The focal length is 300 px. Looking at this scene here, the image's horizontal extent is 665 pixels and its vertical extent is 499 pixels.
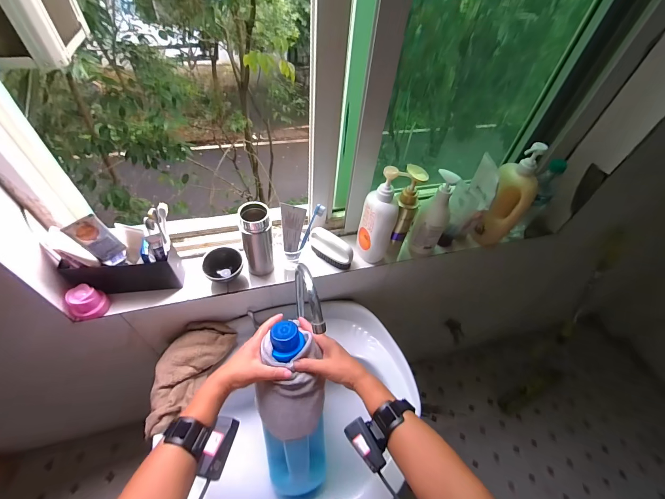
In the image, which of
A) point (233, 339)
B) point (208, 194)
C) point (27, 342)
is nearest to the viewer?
point (233, 339)

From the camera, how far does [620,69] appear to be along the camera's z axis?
670 mm

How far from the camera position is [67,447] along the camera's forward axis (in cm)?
105.1

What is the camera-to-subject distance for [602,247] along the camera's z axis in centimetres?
121.6

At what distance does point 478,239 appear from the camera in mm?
822

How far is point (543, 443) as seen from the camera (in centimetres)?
140.2

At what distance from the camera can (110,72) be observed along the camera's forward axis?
187.4cm

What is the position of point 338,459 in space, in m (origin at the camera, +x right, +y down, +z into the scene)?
(0.013, 0.449, 0.650)

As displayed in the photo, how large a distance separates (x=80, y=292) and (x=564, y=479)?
6.272ft

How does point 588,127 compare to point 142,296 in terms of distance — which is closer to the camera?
point 142,296

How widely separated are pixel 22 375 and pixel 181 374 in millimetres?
1068

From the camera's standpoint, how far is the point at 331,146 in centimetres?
60.5

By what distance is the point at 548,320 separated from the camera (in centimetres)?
149.4

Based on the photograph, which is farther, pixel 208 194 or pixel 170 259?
pixel 208 194

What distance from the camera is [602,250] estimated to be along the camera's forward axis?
1.225m

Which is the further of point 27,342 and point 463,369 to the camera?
point 463,369

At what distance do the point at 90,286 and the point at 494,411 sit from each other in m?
1.679

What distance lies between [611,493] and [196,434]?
6.025 feet

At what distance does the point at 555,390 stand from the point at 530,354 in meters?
0.204

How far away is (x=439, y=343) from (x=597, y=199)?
93.5 centimetres

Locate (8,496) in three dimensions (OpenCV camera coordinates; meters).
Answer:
(-1.033, 0.787, 0.969)

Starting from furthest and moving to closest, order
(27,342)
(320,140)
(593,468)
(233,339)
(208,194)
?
(208,194) > (593,468) > (27,342) > (233,339) > (320,140)

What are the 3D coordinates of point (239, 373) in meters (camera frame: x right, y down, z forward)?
(-0.148, 0.198, 0.486)
